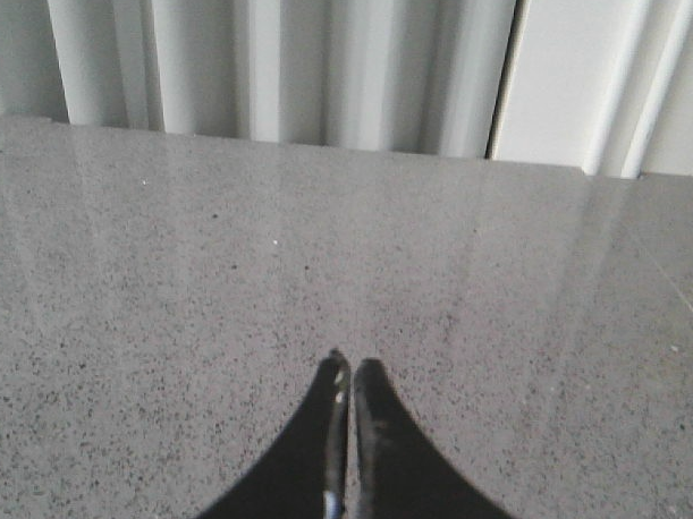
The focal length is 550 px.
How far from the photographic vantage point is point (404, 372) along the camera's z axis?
0.370 metres

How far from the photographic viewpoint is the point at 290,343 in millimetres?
386

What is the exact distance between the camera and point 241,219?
1.742ft

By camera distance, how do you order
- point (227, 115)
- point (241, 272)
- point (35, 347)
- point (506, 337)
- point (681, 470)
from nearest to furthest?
1. point (681, 470)
2. point (35, 347)
3. point (506, 337)
4. point (241, 272)
5. point (227, 115)

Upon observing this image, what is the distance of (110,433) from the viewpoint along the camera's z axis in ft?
1.028

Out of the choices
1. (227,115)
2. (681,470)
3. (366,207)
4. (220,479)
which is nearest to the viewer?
(220,479)

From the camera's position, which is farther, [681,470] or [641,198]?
[641,198]

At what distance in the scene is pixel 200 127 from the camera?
718 mm

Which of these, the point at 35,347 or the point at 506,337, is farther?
the point at 506,337

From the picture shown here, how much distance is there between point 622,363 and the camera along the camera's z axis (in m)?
0.392

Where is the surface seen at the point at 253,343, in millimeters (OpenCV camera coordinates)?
(-64, 58, 383)

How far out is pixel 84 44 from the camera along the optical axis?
2.197ft

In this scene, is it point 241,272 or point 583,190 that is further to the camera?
point 583,190

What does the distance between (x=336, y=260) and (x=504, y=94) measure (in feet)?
1.122

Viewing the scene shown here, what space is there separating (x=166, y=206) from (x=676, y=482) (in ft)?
1.511

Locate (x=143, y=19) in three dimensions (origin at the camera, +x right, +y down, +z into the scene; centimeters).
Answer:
(-23.9, -28.3, 65.6)

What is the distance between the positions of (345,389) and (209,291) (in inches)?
13.69

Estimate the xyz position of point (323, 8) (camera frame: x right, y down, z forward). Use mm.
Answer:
(-26, -292, 643)

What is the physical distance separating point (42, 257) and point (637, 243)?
540 mm

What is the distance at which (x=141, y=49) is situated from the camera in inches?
26.51

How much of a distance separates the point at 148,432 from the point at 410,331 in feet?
0.612

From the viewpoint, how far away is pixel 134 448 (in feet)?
1.004

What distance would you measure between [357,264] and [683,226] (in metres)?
0.365
